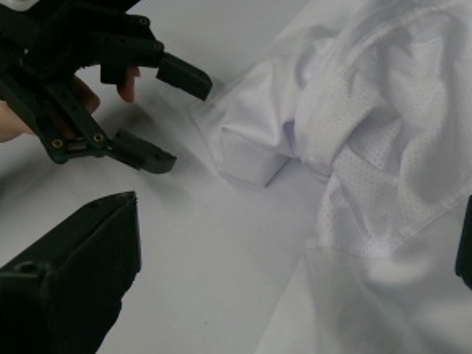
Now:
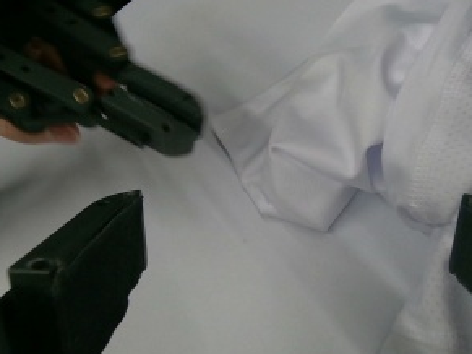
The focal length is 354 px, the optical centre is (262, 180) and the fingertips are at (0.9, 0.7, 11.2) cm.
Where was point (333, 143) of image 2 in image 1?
[265, 123]
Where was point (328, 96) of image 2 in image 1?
[264, 90]
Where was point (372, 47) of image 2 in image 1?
[294, 55]
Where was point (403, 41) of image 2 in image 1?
[313, 50]
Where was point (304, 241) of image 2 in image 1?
[248, 197]
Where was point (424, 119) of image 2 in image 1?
[318, 102]
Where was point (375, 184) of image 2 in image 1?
[294, 150]
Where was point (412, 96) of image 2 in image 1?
[313, 87]
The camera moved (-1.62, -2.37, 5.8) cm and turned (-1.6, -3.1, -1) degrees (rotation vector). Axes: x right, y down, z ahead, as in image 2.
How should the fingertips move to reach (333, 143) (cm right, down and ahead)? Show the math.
Same point in image 1: (265, 123)
Lens distortion: small
With the camera's turn undone = (265, 123) rotated by (1.6, 3.1, 1) degrees = (285, 113)
Disparity in x = 285 - 333 = -48 px
Pixels from centre = 285 - 262 = 23 px
Depth = (focal length * move right - pixels from centre * move ahead) / disparity = (354 * (-1.62) - 23 * 5.8) / (-48) = (-573.48 - 133.4) / (-48) = -706.88 / (-48) = 14.7 cm
Right of the camera = (x - centre x) * depth / focal length = (333 - 262) * 14.7 / 354 = 2.9 cm
Down from the camera = (y - centre y) * depth / focal length = (143 - 180) * 14.7 / 354 = -1.5 cm
From the fingertips = (right, down, depth) - fingertips = (2.9, -1.5, 14.7) - (0.9, 0.7, 11.2) = (2.0, -2.2, 3.5) cm
Between the fingers? no
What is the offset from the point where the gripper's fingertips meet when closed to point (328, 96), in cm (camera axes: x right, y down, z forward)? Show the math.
Same point in image 1: (264, 90)
Lens distortion: small
With the camera's turn undone = (264, 90) rotated by (1.6, 3.1, 1) degrees = (285, 79)
Disparity in x = 285 - 328 = -43 px
Pixels from centre = 285 - 262 = 23 px
Depth = (focal length * move right - pixels from centre * move ahead) / disparity = (354 * (-1.62) - 23 * 5.8) / (-43) = (-573.48 - 133.4) / (-43) = -706.88 / (-43) = 16.4 cm
Right of the camera = (x - centre x) * depth / focal length = (328 - 262) * 16.4 / 354 = 3.1 cm
Down from the camera = (y - centre y) * depth / focal length = (96 - 180) * 16.4 / 354 = -3.9 cm
From the fingertips = (right, down, depth) - fingertips = (3.1, -3.9, 16.4) - (0.9, 0.7, 11.2) = (2.2, -4.6, 5.2) cm
Between the fingers? no
